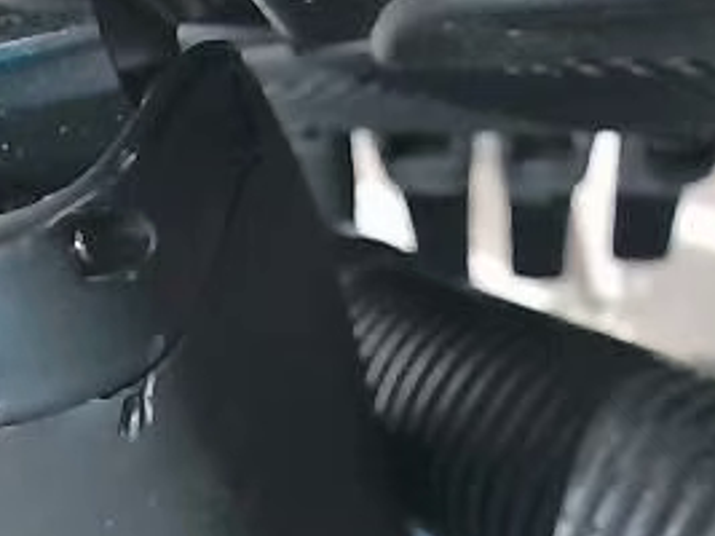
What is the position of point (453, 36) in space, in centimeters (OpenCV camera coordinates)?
(0.7, -1.7, 6.3)

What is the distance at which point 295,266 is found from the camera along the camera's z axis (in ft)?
0.23

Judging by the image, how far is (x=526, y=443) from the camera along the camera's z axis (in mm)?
76

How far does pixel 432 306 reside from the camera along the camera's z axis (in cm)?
9.5

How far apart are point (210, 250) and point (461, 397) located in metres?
0.03

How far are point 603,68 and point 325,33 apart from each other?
0.03 meters

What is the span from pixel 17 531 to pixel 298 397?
0.078ft

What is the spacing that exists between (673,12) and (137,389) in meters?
0.05

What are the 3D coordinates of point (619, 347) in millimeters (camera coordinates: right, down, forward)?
(27, 8, 80)

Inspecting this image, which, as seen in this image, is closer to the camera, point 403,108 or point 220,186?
point 220,186

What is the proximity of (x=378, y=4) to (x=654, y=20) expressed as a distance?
21 mm

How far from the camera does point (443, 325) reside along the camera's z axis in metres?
0.09

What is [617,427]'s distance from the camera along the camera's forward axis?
7.0 cm

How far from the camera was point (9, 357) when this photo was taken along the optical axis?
0.06 metres

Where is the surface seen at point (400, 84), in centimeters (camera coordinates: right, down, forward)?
(0.5, -1.8, 8.4)

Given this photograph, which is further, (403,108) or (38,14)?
(403,108)

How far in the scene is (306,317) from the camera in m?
0.07

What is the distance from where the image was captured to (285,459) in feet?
0.21

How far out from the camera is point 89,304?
0.06 metres

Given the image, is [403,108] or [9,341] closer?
[9,341]

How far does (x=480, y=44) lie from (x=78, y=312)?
3.5 centimetres
